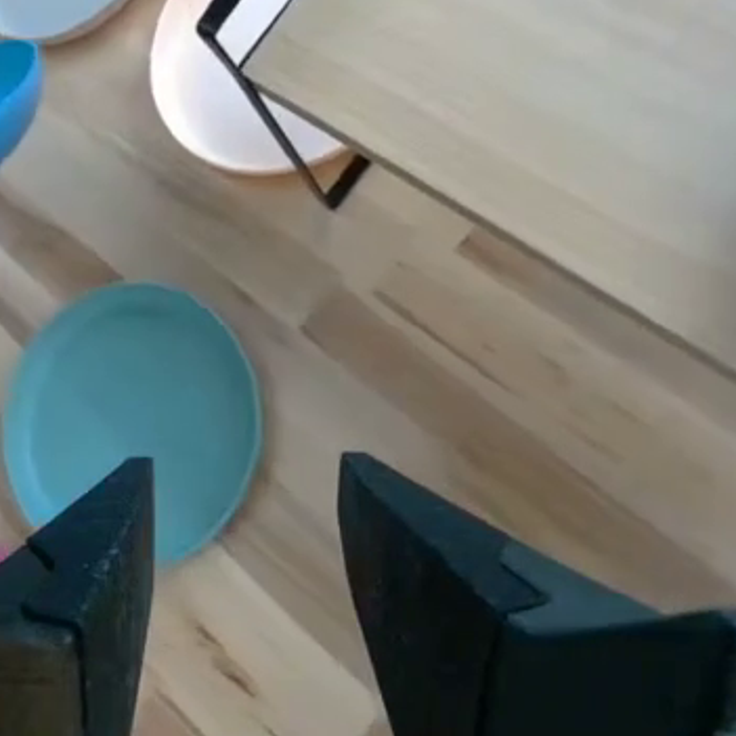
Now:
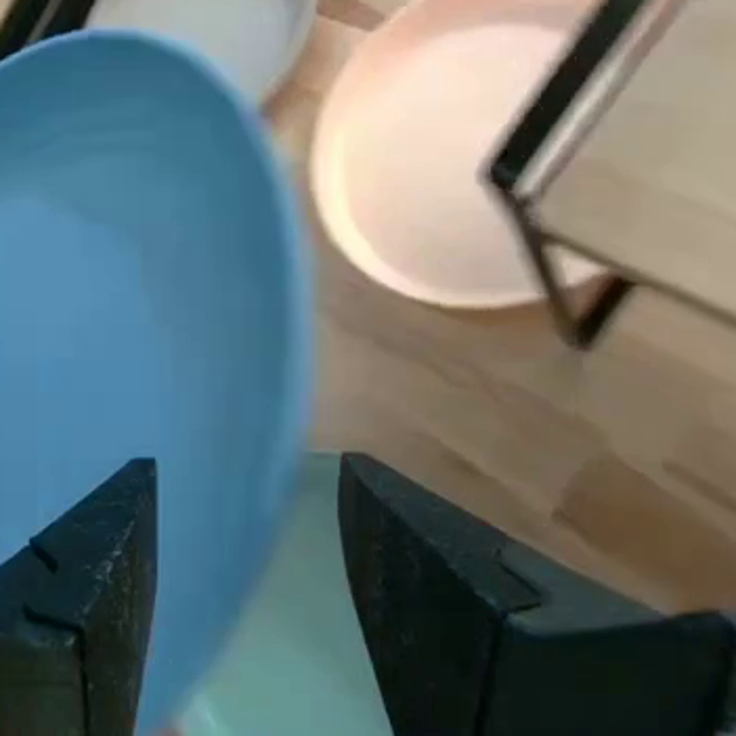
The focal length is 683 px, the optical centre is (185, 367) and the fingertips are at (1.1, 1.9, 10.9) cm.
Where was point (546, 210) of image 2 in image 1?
[253, 67]
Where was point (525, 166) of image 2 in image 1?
[221, 24]
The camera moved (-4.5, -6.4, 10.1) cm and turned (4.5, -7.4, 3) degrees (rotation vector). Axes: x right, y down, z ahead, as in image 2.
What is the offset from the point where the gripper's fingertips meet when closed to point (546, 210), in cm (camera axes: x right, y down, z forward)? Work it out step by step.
In image 1: (253, 67)
Lens distortion: small
Without the rotation = (253, 67) rotated by (-4.5, 7.4, -3) degrees = (326, 118)
Parallax in x = 326 − 546 = -220 px
Pixels from centre = 326 − 185 = 141 px
Depth = (focal length × move right − pixels from centre × move ahead) / parallax = (683 × (-4.5) − 141 × 10.1) / (-220) = (-3073.5 − 1424.1) / (-220) = -4497.6 / (-220) = 20.4 cm
Right of the camera = (x − centre x) × depth / focal length = (546 − 185) × 20.4 / 683 = 10.8 cm
Down from the camera = (y − centre y) × depth / focal length = (210 − 367) × 20.4 / 683 = -4.7 cm
Offset = (right, down, depth) − fingertips = (10.8, -4.7, 20.4) − (1.1, 1.9, 10.9) = (9.7, -6.6, 9.5) cm
Is that point where the fingertips would close? no
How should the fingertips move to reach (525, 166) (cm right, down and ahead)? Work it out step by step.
In image 1: (221, 24)
Lens distortion: small
Without the rotation = (221, 24) rotated by (-4.5, 7.4, -3) degrees = (291, 81)
Parallax in x = 291 − 525 = -234 px
Pixels from centre = 291 − 185 = 106 px
Depth = (focal length × move right − pixels from centre × move ahead) / parallax = (683 × (-4.5) − 106 × 10.1) / (-234) = (-3073.5 − 1070.6) / (-234) = -4144.1 / (-234) = 17.7 cm
Right of the camera = (x − centre x) × depth / focal length = (525 − 185) × 17.7 / 683 = 8.8 cm
Down from the camera = (y − centre y) × depth / focal length = (166 − 367) × 17.7 / 683 = -5.2 cm
Offset = (right, down, depth) − fingertips = (8.8, -5.2, 17.7) − (1.1, 1.9, 10.9) = (7.7, -7.1, 6.8) cm
Is that point where the fingertips would close? no
